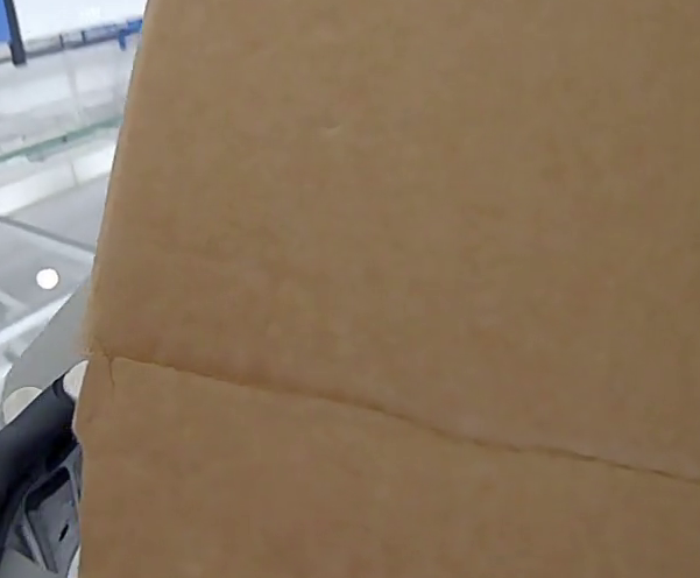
What is the depth value of the surface at (402, 323)? Measure in centimeters. 5.7 centimeters.
distance from camera to the surface at (147, 141)? Measure in centimeters. 5.4 centimeters.
How far back from the lens is the surface at (153, 253)? Measure in centimeters. 5.2 centimeters.
